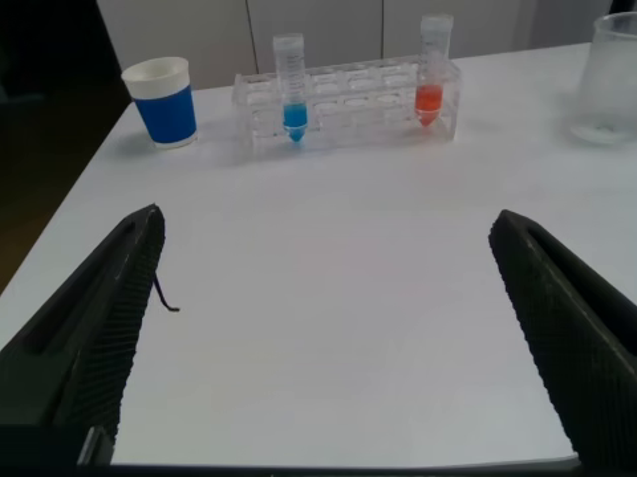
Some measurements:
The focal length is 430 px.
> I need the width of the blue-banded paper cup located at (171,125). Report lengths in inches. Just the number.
2.5
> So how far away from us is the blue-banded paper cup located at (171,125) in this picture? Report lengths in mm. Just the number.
514
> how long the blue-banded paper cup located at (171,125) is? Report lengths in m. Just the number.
0.108
